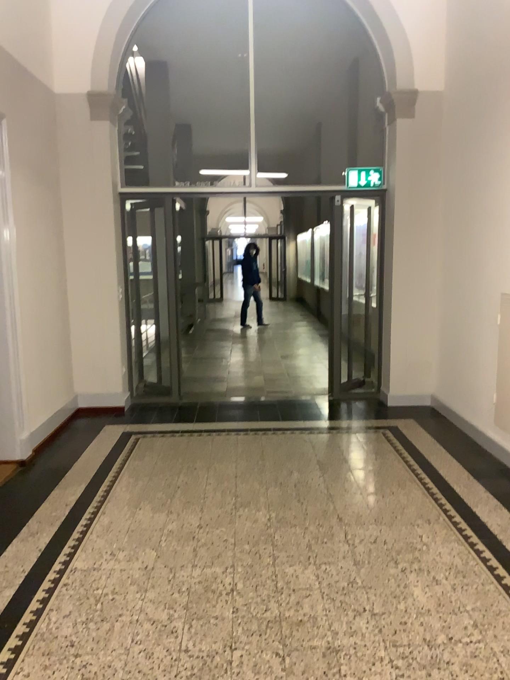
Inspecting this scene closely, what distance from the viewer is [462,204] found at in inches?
190

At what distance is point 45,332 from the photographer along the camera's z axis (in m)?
4.73

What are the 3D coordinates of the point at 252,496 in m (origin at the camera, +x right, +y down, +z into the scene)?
(-0.01, 1.03, 3.55)

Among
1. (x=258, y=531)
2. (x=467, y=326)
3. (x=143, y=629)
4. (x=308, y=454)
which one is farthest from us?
(x=467, y=326)

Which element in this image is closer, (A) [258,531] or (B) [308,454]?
(A) [258,531]

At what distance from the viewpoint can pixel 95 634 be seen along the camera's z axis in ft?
7.50

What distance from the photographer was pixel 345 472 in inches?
155

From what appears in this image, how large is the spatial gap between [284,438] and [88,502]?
1.74 m

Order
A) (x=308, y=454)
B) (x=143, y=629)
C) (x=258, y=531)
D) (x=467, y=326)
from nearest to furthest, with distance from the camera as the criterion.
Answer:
1. (x=143, y=629)
2. (x=258, y=531)
3. (x=308, y=454)
4. (x=467, y=326)

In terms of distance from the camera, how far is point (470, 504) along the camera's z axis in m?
3.39

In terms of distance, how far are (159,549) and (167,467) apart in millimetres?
1143

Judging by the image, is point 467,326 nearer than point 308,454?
No

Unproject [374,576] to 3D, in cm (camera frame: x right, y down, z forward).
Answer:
(57, 115, 267)

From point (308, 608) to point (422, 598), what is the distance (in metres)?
0.52

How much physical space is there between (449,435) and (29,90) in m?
4.34

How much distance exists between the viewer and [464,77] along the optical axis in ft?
15.6

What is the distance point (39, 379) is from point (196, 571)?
95.3 inches

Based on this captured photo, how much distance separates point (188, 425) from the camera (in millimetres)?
4926

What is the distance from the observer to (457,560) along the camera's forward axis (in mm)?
2809

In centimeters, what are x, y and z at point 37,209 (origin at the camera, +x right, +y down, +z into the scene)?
(-177, -100, 463)

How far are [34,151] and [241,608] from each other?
3.82 meters

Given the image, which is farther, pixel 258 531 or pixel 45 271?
pixel 45 271

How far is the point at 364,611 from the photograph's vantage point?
2.42 m
